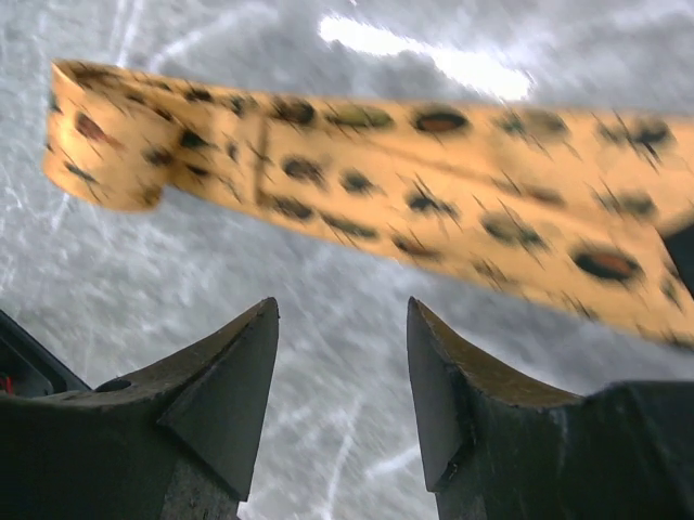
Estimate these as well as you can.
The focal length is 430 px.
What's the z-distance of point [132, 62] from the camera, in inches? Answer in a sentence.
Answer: The estimated depth of point [132, 62] from the camera is 10.0 in.
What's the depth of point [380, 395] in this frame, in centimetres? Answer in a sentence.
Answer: Point [380, 395] sits 22.1 cm from the camera.
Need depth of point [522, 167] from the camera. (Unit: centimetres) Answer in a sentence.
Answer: Measured from the camera, point [522, 167] is 16.3 cm away.
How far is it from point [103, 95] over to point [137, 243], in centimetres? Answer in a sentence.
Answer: A straight line from point [103, 95] to point [137, 243] would be 11.4 cm long.
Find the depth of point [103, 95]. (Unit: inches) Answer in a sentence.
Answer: The range from the camera to point [103, 95] is 7.8 in.
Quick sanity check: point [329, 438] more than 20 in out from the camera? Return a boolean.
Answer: false
